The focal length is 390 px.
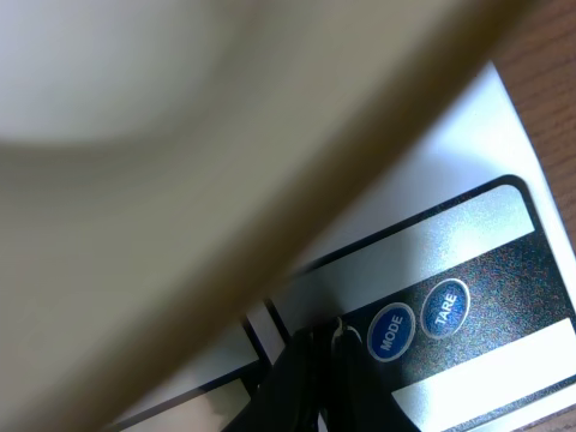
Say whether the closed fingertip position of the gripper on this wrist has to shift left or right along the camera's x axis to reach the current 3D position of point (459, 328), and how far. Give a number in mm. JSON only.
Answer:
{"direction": "right", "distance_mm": 33}

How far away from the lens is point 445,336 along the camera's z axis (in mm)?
92

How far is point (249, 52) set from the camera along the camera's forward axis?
9.5cm

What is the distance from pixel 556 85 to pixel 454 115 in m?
0.043

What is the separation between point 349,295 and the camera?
0.093 m

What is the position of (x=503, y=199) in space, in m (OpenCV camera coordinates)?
(0.051, -0.004, 0.087)

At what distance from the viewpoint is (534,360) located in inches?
3.56

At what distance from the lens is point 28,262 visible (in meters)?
0.096

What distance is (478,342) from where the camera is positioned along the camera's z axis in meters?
0.091

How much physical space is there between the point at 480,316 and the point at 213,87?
0.085m

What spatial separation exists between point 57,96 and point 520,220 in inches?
4.41

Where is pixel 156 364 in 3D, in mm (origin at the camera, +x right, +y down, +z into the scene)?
(-31, 36, 97)

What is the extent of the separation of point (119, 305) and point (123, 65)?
0.056 m

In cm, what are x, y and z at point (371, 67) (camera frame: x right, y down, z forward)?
(2.0, -3.6, 9.2)

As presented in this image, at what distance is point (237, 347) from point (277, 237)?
29mm

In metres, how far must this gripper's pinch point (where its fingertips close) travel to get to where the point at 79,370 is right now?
0.057

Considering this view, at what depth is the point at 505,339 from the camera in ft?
0.297

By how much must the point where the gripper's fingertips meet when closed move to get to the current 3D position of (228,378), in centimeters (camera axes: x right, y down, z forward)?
(-2.3, 0.6, 0.2)

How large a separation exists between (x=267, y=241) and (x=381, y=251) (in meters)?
0.027

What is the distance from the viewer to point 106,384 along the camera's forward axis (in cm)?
9.8

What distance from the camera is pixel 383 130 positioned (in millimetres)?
92
